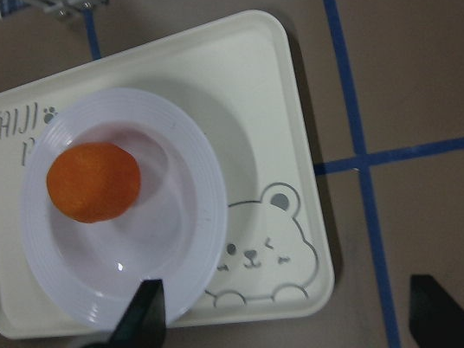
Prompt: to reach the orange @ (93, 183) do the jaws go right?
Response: No.

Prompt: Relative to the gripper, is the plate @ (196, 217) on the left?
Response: Yes.

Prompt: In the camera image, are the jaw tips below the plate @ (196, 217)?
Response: Yes.

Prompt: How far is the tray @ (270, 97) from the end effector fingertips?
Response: About 216 millimetres.

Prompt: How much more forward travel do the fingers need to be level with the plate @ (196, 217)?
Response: About 198 millimetres.

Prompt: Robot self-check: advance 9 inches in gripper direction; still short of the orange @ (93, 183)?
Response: No.

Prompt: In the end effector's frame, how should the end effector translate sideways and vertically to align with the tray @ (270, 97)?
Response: 1 millimetre right; 73 millimetres up.

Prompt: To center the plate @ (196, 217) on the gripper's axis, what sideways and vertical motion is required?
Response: 64 millimetres left; 34 millimetres down.

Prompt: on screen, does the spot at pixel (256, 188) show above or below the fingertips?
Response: In the photo, the spot at pixel (256, 188) is above the fingertips.

